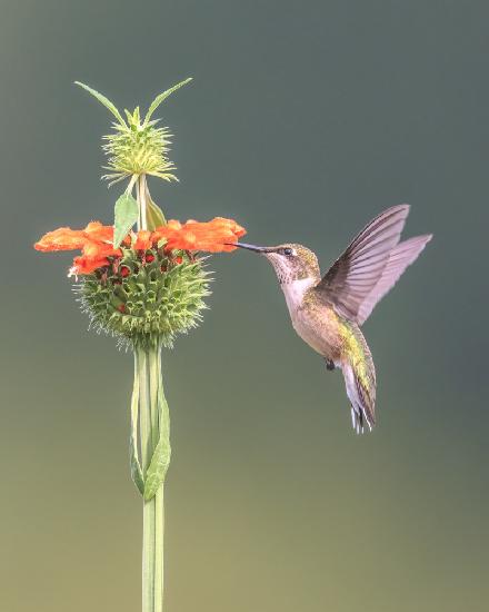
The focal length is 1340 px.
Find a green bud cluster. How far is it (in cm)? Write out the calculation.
Pixel: (146, 296)
Edges: (81, 304), (208, 288)
Size in pixels = √((208 − 81)² + (304 − 288)²) = 128 px
True size ≈ 4.6 cm
Distance from the camera = focal length × true size ÷ size in pixels = 1340 × 4.6 ÷ 128 = 48.2 cm
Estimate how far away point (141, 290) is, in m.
0.477
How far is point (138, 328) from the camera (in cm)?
48.4
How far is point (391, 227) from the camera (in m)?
0.480
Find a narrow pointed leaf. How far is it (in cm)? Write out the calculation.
Pixel: (135, 440)
Edges: (135, 368), (141, 494)
Size in pixels = √((141 − 135)² + (494 − 368)²) = 126 px
True size ≈ 4.5 cm
Distance from the camera = focal length × true size ÷ size in pixels = 1340 × 4.5 ÷ 126 = 47.9 cm
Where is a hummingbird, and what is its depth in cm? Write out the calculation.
Pixel: (346, 299)
Edges: (355, 428), (375, 217)
Size in pixels = √((375 − 355)² + (428 − 217)²) = 212 px
True size ≈ 8.1 cm
Distance from the camera = focal length × true size ÷ size in pixels = 1340 × 8.1 ÷ 212 = 51.2 cm
